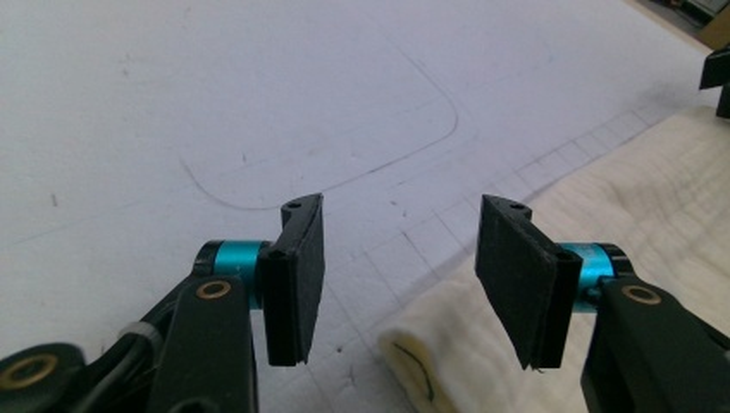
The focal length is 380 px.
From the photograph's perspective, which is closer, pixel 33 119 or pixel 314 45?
pixel 33 119

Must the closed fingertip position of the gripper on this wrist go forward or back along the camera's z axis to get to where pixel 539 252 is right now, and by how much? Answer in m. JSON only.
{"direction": "back", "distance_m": 0.040}

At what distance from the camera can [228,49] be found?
0.636 feet

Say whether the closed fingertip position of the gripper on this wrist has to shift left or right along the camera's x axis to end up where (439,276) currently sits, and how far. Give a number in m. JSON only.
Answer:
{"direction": "right", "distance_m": 0.020}

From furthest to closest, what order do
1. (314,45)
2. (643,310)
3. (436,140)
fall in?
(314,45) > (436,140) > (643,310)

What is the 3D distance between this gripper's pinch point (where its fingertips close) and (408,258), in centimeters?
3.8

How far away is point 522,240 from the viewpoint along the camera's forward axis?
80mm

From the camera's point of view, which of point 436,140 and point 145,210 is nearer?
point 145,210

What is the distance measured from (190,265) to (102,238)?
3.0cm

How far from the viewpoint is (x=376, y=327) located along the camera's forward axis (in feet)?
0.423

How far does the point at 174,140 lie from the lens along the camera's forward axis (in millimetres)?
153

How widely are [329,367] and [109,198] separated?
9.7cm

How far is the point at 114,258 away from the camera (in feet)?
0.396

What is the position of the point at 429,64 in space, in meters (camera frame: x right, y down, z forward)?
(0.040, -0.088, 0.232)

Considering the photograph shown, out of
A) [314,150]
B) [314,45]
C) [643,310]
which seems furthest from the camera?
[314,45]

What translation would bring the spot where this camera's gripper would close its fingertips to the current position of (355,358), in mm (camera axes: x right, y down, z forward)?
(-13, 42, 8)

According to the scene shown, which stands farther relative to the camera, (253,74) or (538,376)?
(253,74)

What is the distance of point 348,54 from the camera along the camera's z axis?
217 millimetres

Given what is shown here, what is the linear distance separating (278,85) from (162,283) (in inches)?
4.37

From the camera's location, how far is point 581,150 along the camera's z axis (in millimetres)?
220

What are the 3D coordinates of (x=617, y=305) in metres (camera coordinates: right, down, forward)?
(0.042, 0.017, 0.062)

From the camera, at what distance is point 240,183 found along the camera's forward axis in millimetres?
149

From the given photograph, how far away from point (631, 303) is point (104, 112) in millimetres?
185

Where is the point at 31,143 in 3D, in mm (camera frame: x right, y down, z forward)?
(-123, -23, 137)

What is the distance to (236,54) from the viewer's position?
0.634ft

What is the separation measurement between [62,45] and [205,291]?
173 millimetres
